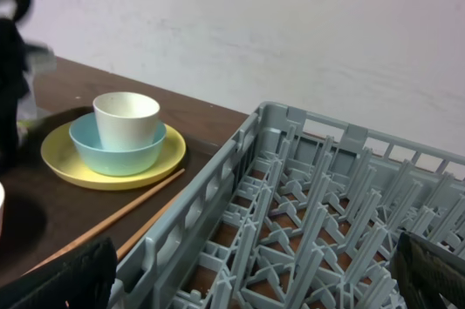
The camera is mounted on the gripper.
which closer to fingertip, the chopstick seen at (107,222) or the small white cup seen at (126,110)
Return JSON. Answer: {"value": "chopstick"}
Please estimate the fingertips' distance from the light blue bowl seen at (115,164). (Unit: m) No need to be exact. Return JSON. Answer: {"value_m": 0.30}
